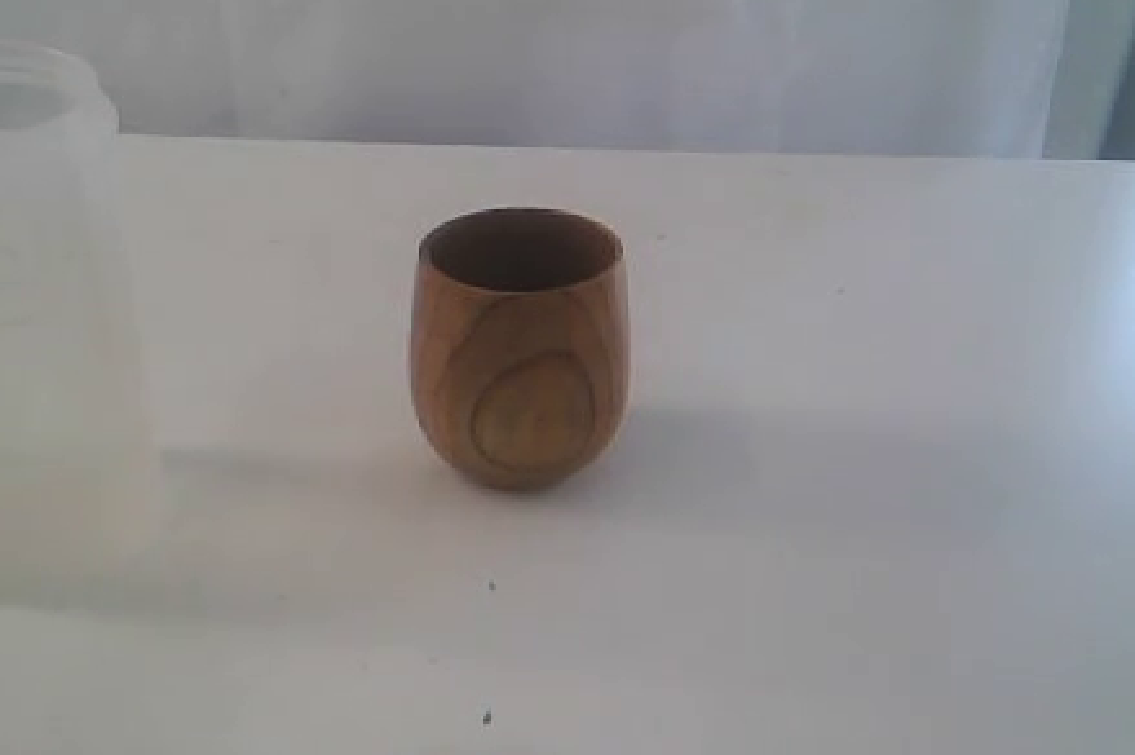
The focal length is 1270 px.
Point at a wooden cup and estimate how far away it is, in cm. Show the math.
Pixel: (487, 391)
Opposite edges: (519, 210), (519, 489)
Apparent span = 489 − 210 = 279 px
Actual span ≈ 10.4 cm
Distance from the camera = focal length × actual span ÷ apparent span = 1270 × 10.4 ÷ 279 = 47.3 cm
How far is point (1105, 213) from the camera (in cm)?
67.8
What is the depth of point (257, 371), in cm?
56.1
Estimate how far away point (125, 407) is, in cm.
41.3
